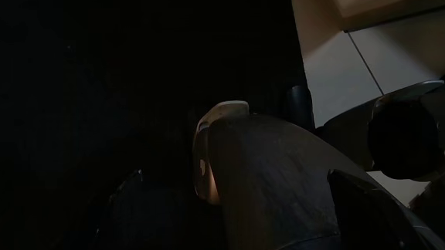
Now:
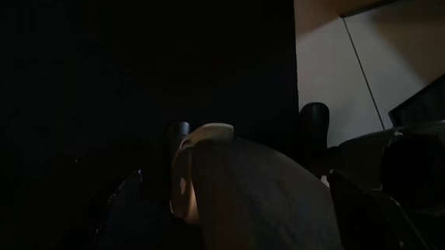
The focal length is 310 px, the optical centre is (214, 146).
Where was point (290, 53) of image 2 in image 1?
[300, 74]
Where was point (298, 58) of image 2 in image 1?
[308, 77]
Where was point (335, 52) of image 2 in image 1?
[344, 64]
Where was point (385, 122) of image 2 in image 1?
hidden
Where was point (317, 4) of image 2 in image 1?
[319, 20]
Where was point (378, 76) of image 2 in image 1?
[390, 78]
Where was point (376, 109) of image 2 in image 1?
hidden
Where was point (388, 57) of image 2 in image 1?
[397, 58]
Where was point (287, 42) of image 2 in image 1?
[295, 64]
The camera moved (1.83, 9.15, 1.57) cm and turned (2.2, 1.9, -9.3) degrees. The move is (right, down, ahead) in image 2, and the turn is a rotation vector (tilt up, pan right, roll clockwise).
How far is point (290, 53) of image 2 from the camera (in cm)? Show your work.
Match in image 1: (300, 74)
Lens distortion: small
Without the rotation = (300, 74) rotated by (-2.2, -1.9, 9.3) degrees = (298, 101)
Parallax in y = 101 - 53 = 48 px
Pixels from centre = 101 - 146 = -45 px
Depth = (focal length * move down - pixels from centre * move ahead) / parallax = (310 * 9.15 - (-45) * 1.57) / 48 = (2836.5 - (-70.65)) / 48 = 2907.15 / 48 = 60.6 cm
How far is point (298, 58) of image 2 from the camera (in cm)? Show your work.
Match in image 1: (308, 77)
Lens distortion: small
Without the rotation = (308, 77) rotated by (-2.2, -1.9, 9.3) degrees = (305, 105)
Parallax in y = 105 - 58 = 47 px
Pixels from centre = 105 - 146 = -41 px
Depth = (focal length * move down - pixels from centre * move ahead) / parallax = (310 * 9.15 - (-41) * 1.57) / 47 = (2836.5 - (-64.37)) / 47 = 2900.87 / 47 = 61.7 cm
